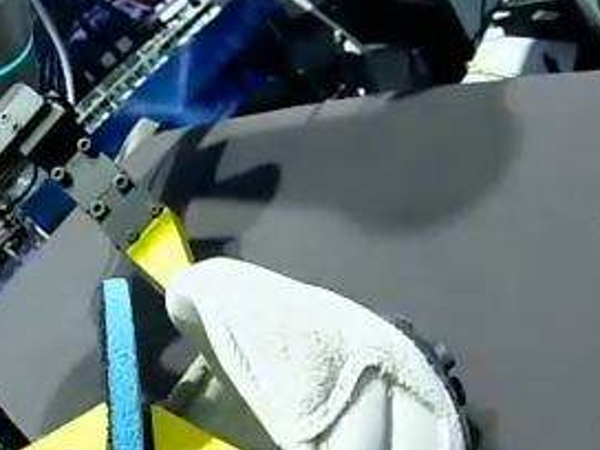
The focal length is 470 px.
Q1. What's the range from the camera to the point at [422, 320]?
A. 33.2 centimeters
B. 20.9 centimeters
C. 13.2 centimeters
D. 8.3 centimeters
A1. B.

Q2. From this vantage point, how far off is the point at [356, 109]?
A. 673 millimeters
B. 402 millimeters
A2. B.

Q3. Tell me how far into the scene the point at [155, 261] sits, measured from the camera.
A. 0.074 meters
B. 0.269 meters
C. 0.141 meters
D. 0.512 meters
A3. C.

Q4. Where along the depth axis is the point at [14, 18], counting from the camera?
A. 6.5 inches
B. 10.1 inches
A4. B.

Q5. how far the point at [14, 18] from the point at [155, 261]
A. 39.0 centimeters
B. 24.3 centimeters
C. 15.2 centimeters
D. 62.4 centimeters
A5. B.

